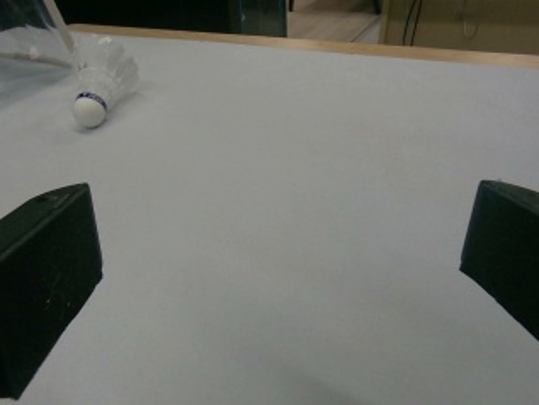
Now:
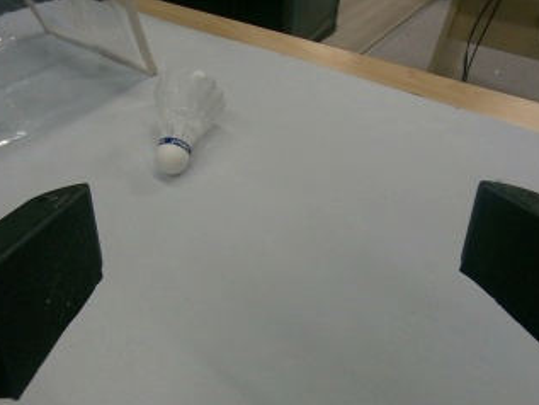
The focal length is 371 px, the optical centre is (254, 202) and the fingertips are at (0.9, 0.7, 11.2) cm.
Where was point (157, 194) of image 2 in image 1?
[75, 143]
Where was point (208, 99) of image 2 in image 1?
[117, 61]
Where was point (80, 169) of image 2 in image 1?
[9, 136]
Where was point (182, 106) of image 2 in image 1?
[92, 67]
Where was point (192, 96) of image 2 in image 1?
[101, 57]
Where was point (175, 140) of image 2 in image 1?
[89, 94]
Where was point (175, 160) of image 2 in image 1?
[90, 112]
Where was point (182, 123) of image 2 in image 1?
[95, 81]
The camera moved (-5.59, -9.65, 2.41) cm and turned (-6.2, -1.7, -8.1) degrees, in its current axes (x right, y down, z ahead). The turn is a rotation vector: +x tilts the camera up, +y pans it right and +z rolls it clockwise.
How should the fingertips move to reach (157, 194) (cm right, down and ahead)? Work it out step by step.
Match in image 1: (75, 143)
Lens distortion: small
With the camera's turn undone = (75, 143) rotated by (6.2, 1.7, 8.1) degrees = (97, 78)
Disparity in y = 78 - 194 = -116 px
Pixels from centre = 78 - 202 = -124 px
Depth = (focal length * move down - pixels from centre * move ahead) / disparity = (371 * (-9.65) - (-124) * 2.41) / (-116) = (-3580.15 - (-298.84)) / (-116) = -3281.31 / (-116) = 28.3 cm
Right of the camera = (x - centre x) * depth / focal length = (157 - 254) * 28.3 / 371 = -7.4 cm
Down from the camera = (y - centre y) * depth / focal length = (194 - 202) * 28.3 / 371 = -0.6 cm
Offset = (right, down, depth) - fingertips = (-7.4, -0.6, 28.3) - (0.9, 0.7, 11.2) = (-8.3, -1.3, 17.1) cm
If I closed now, would that point be between the fingertips? no
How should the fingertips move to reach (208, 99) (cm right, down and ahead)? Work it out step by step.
Match in image 1: (117, 61)
Lens distortion: small
With the camera's turn undone = (117, 61) rotated by (6.2, 1.7, 8.1) degrees = (148, -4)
Disparity in y = -4 - 99 = -103 px
Pixels from centre = -4 - 202 = -206 px
Depth = (focal length * move down - pixels from centre * move ahead) / disparity = (371 * (-9.65) - (-206) * 2.41) / (-103) = (-3580.15 - (-496.46)) / (-103) = -3083.69 / (-103) = 29.9 cm
Right of the camera = (x - centre x) * depth / focal length = (208 - 254) * 29.9 / 371 = -3.7 cm
Down from the camera = (y - centre y) * depth / focal length = (99 - 202) * 29.9 / 371 = -8.3 cm
Offset = (right, down, depth) - fingertips = (-3.7, -8.3, 29.9) - (0.9, 0.7, 11.2) = (-4.6, -9.0, 18.7) cm
If I closed now, would that point be between the fingertips? no
